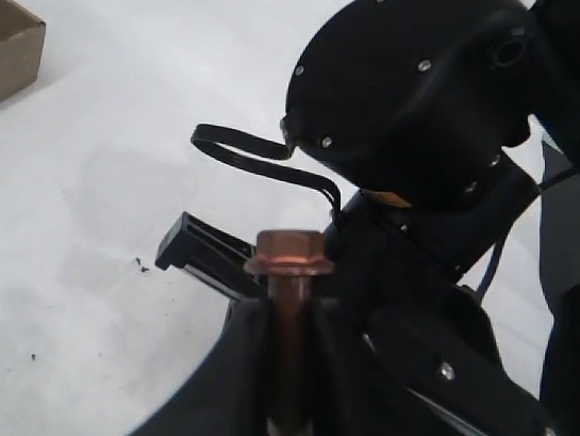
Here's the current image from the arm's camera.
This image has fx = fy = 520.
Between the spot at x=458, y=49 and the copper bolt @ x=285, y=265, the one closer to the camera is the copper bolt @ x=285, y=265.
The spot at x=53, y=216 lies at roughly 31.1cm from the camera.
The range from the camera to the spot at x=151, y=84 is 42.2cm.
